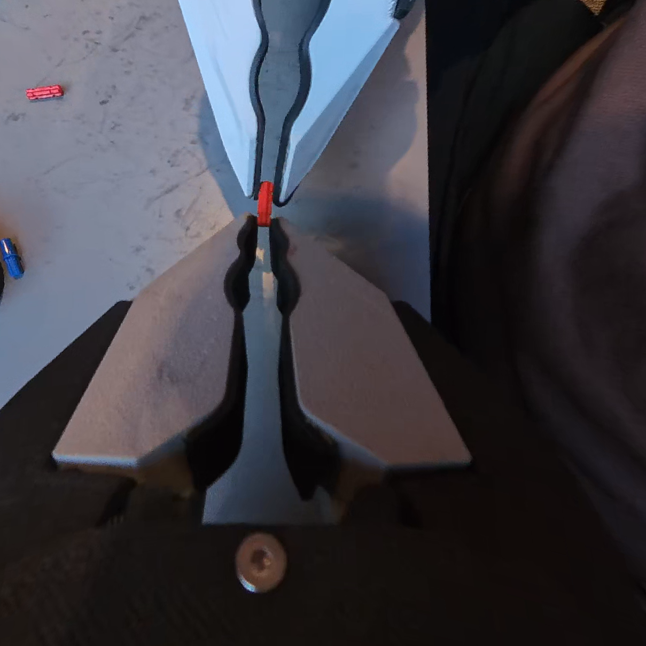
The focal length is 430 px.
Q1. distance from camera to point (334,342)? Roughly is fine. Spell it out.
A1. Nine centimetres

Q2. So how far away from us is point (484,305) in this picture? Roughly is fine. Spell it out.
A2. Twenty-four centimetres

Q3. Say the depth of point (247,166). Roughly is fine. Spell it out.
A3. Thirteen centimetres

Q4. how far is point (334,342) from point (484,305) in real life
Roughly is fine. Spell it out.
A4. Seventeen centimetres

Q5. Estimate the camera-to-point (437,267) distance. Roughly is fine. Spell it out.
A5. Twenty-eight centimetres

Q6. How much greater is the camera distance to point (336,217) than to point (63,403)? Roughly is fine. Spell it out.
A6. Eleven centimetres

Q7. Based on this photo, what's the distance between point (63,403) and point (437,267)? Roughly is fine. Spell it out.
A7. Twenty-four centimetres

